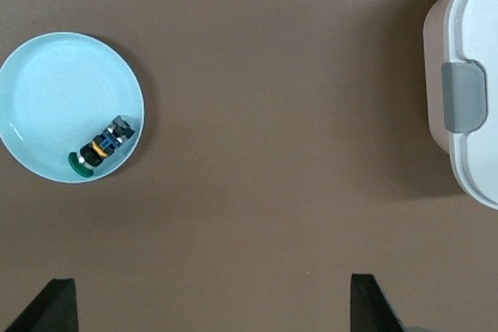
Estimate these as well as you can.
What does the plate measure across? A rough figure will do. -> Probably around 18 cm.
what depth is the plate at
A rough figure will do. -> I'd say 57 cm.
